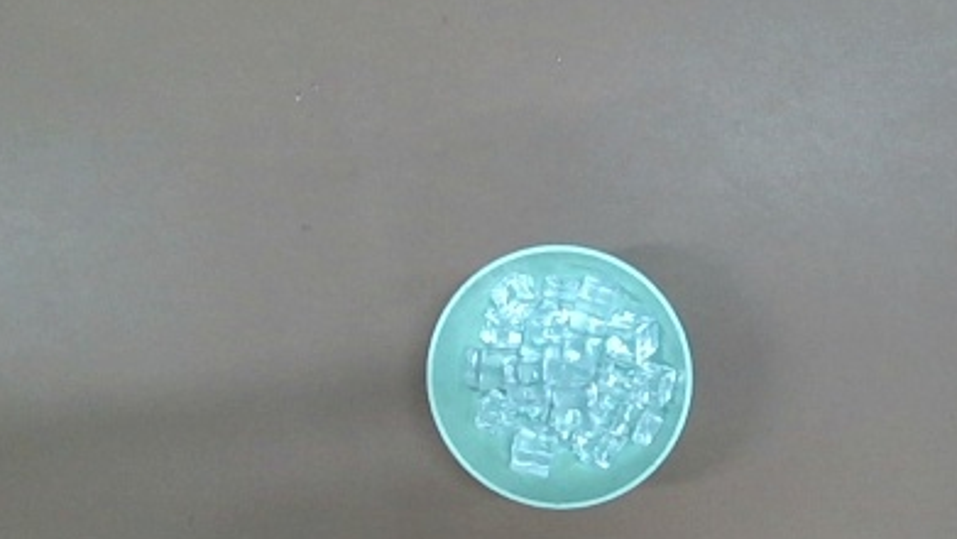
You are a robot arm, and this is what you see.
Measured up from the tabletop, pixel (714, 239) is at 0.000 m.
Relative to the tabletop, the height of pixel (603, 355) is 0.024 m.
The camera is 0.523 m above the tabletop.
